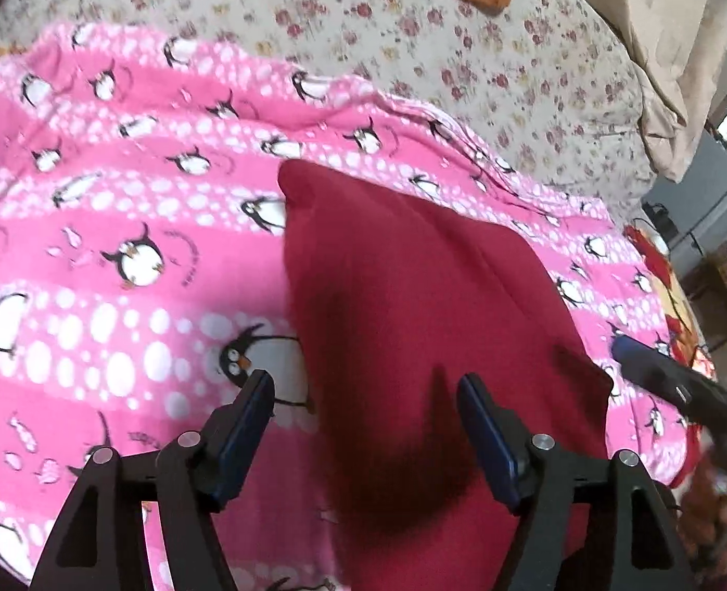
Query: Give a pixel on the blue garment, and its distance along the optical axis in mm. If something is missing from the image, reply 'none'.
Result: none
